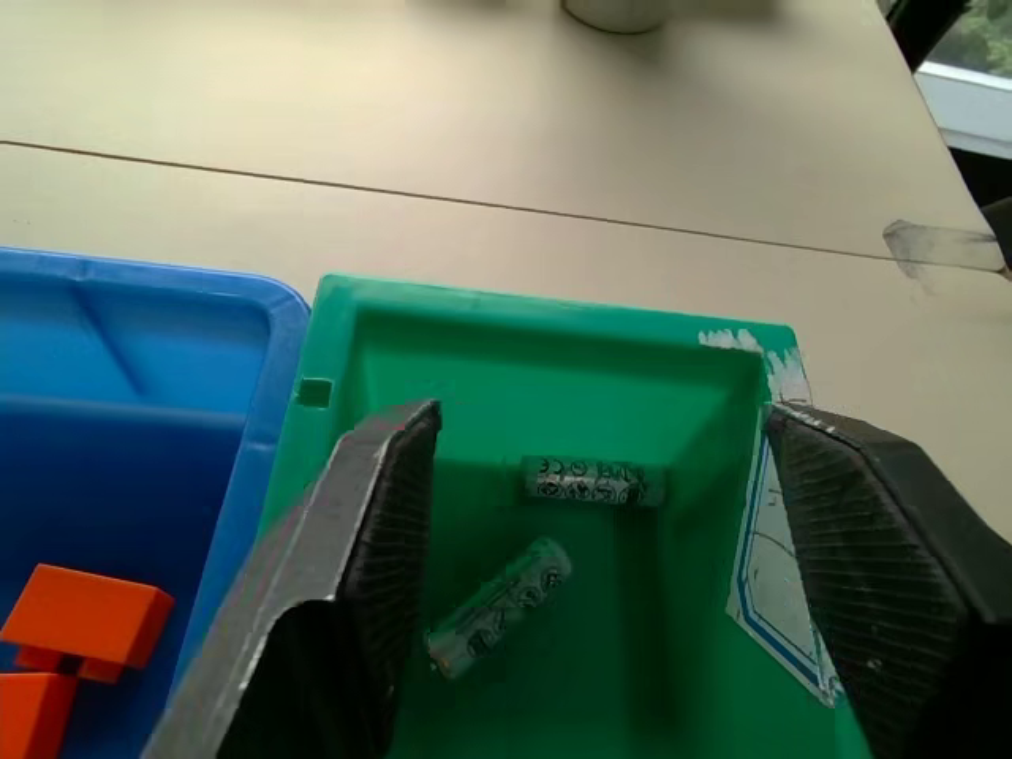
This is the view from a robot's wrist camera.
Set the gripper width for the battery @ (468, 636): how wide is it, in centimeters? Leave out the unit.
=> 1.5
The length of the battery @ (468, 636) is what, in centimeters? Leave out the unit.
=> 5.3
